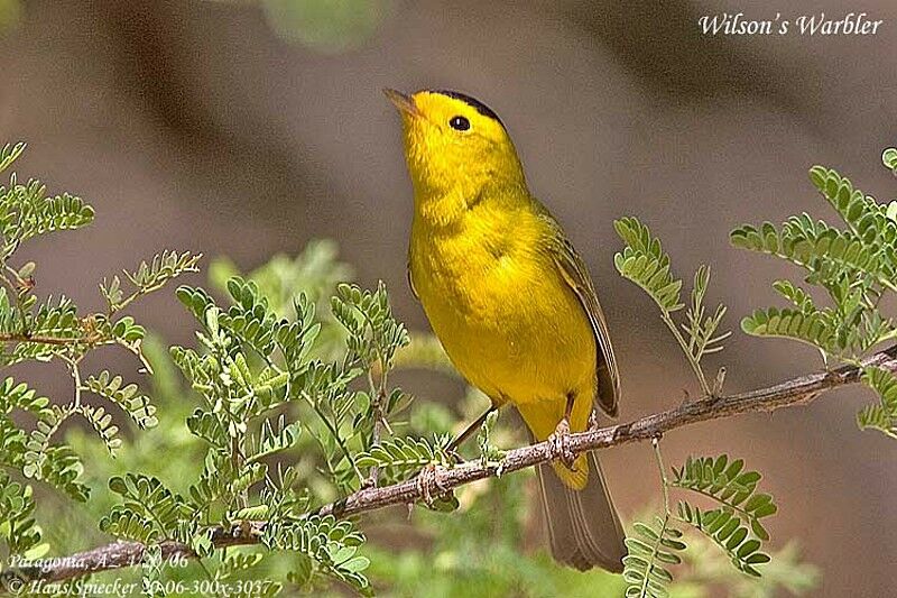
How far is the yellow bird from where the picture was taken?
Roughly 13.8 inches from the viewpoint.
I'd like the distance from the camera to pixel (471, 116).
Looks like 14.5 inches.
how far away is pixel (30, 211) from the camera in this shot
10.8 inches from the camera.
